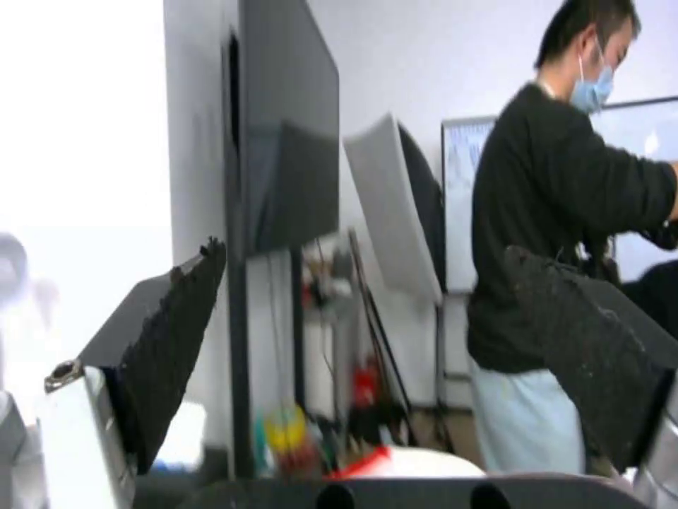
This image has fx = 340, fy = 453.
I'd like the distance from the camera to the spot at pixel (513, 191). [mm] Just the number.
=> 989
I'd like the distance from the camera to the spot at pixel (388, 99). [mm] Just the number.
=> 2869
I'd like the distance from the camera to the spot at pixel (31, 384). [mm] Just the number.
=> 886
